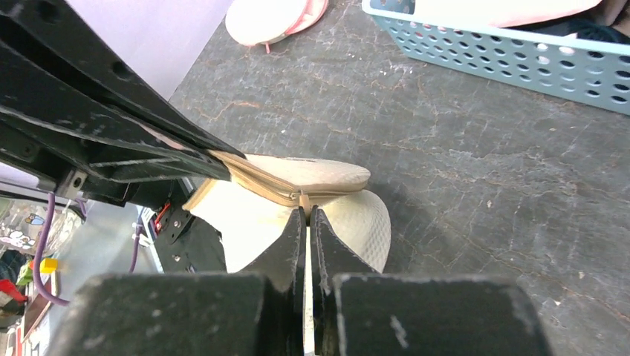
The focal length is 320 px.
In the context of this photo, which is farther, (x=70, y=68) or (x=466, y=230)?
(x=466, y=230)

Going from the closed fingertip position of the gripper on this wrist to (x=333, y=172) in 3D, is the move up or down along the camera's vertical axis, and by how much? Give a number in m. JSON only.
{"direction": "up", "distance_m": 0.021}

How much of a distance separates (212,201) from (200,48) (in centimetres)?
63.3

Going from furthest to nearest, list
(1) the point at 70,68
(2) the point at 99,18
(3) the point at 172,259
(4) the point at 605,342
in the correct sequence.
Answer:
(2) the point at 99,18 > (3) the point at 172,259 > (4) the point at 605,342 > (1) the point at 70,68

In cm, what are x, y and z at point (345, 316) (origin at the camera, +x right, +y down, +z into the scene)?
(0.3, 1.4, 3.2)

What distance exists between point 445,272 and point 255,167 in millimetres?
181

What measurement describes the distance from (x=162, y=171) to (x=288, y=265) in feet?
0.462

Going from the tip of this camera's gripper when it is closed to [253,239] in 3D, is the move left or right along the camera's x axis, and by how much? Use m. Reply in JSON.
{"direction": "left", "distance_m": 0.037}

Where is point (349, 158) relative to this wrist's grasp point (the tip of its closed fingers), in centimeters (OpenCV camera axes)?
(4.2, -4.0, 20.7)

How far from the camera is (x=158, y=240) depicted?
518 millimetres

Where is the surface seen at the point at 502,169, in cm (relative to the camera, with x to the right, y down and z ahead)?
(15.4, -0.8, 26.0)

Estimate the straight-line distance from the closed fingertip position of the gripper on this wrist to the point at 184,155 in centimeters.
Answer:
7.5

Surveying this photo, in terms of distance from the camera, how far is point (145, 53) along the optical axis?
27.20 inches

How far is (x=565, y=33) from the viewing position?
24.1cm

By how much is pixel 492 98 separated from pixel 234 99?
1.275ft

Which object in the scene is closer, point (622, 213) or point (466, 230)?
point (622, 213)

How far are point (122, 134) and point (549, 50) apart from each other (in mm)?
252

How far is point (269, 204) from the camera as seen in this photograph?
7.29 inches

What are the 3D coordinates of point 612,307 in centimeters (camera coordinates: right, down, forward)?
(18.6, 8.0, 19.8)

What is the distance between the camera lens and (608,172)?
0.220 m

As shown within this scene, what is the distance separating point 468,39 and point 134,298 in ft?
0.919

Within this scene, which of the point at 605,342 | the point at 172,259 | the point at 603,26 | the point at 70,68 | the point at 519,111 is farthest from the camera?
the point at 172,259

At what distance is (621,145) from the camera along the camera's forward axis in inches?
8.70

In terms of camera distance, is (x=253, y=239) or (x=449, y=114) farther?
(x=449, y=114)

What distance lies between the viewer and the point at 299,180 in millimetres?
176

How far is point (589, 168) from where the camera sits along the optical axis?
227 mm

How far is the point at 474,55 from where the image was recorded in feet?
0.859
